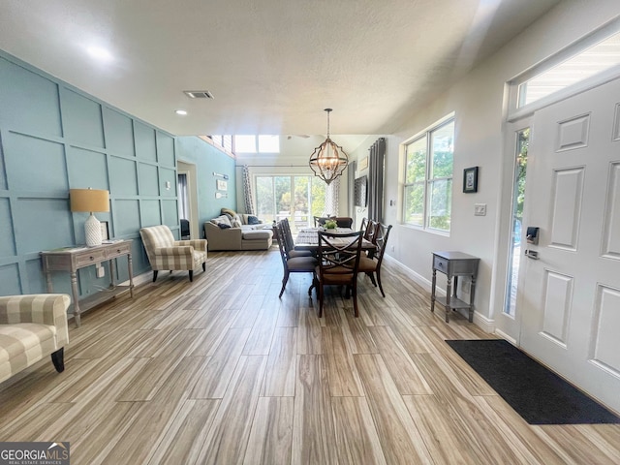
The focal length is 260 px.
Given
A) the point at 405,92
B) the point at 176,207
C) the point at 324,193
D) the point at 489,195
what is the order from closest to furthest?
1. the point at 489,195
2. the point at 405,92
3. the point at 176,207
4. the point at 324,193

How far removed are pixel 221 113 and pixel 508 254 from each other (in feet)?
12.9

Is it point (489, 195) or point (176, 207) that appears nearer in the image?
point (489, 195)

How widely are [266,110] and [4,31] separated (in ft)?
8.02

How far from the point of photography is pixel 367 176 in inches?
265

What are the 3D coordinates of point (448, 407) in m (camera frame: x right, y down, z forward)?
(0.83, 1.06, 1.55)

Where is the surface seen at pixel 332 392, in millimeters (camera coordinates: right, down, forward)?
(148, 1042, 1665)

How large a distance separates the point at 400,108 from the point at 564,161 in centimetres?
232

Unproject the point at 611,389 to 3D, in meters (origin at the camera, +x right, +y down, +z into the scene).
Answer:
(1.75, 0.92, 1.49)

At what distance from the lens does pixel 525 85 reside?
2.10m

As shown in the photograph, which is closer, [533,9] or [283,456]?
[283,456]

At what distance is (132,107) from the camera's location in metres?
3.49

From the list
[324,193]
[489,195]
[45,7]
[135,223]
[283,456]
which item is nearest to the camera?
[283,456]

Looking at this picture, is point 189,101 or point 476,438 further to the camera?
point 189,101

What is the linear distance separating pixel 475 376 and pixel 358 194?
256 inches

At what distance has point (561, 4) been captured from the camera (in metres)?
1.70

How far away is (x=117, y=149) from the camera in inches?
140

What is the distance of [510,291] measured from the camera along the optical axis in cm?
226

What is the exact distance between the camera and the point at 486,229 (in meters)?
2.42

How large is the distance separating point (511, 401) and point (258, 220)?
8.05 metres

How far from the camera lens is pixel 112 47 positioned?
2.14m

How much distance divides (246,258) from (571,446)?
5.45 meters

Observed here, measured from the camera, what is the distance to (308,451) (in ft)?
4.19
